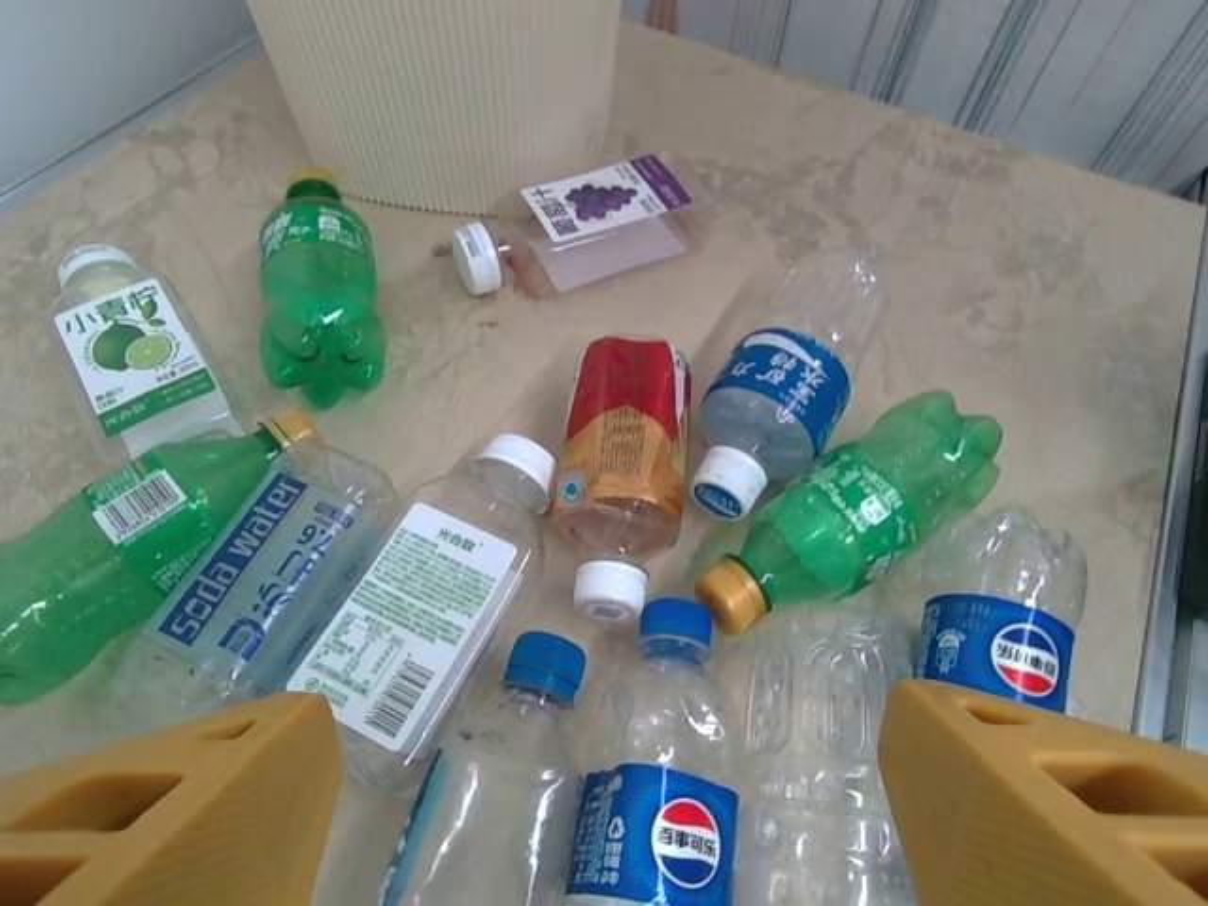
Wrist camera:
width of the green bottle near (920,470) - 2.0 inches.
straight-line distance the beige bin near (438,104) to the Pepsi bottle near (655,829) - 15.2 inches.
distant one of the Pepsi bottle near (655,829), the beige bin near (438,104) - The beige bin.
